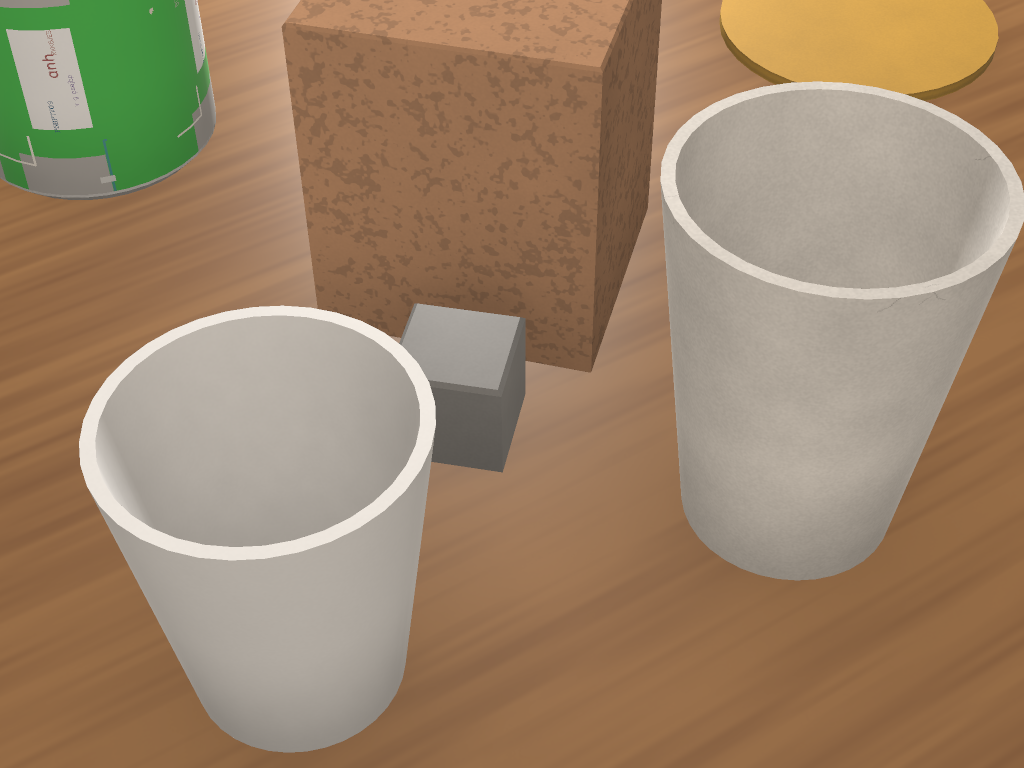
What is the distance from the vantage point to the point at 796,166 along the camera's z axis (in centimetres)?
34.6

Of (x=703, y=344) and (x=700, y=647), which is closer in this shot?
(x=703, y=344)

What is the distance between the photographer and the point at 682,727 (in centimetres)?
33.2

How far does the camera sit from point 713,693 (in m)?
0.34

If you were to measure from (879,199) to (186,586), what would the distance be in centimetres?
17.7

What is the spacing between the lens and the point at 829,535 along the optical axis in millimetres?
346

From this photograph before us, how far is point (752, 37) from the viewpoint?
1.719ft

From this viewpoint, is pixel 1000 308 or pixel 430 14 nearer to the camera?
pixel 430 14

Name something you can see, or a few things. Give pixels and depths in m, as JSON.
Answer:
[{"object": "cube", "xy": [470, 381], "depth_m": 0.368}, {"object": "box", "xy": [475, 158], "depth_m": 0.371}]

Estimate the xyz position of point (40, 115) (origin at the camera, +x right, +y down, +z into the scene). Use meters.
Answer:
(-0.136, -0.078, 0.442)

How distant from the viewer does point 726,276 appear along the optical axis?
29.5 cm

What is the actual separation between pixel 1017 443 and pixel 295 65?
0.671 ft

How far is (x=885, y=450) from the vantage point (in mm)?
325

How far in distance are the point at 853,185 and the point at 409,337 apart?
0.11 metres

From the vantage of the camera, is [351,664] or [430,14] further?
[430,14]

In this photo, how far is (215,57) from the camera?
52.5 cm

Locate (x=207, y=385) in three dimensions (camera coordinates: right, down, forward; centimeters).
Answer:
(-6.3, 0.0, 31.8)

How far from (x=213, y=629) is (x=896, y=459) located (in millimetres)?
149
